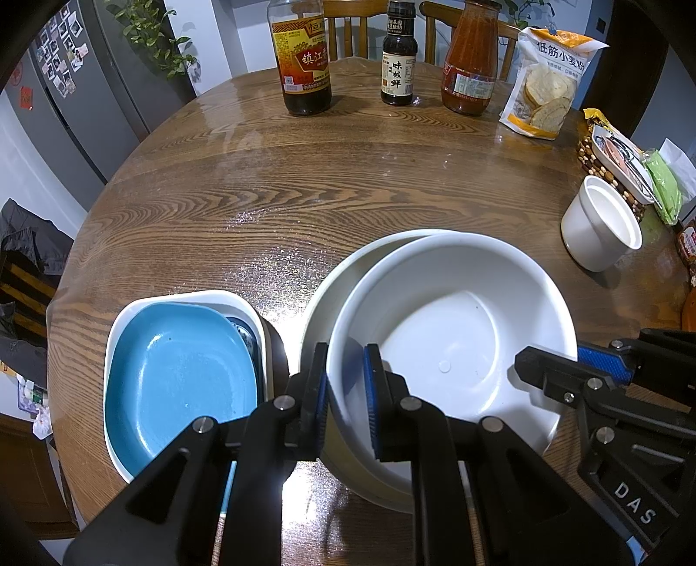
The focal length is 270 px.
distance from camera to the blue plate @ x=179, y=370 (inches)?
It's about 6.1 in away.
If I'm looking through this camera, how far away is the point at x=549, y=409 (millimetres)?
Approximately 94 mm.
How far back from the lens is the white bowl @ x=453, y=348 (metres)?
I'd estimate 0.136 m.
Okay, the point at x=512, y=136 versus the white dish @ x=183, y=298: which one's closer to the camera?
It's the white dish @ x=183, y=298.
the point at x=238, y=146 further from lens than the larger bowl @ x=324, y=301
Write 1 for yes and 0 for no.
1
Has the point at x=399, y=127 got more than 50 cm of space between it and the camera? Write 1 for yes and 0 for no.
0
